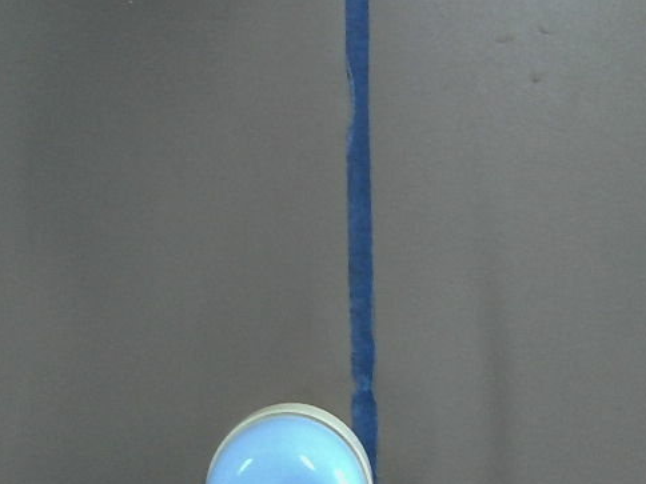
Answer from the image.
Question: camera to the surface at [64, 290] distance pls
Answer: 0.26 m.

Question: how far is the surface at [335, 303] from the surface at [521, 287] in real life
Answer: 0.08 m.

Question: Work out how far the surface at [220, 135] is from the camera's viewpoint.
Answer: 0.26 m.

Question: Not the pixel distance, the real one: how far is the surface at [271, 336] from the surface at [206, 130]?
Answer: 0.09 m.

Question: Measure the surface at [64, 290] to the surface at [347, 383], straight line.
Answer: 0.13 m.

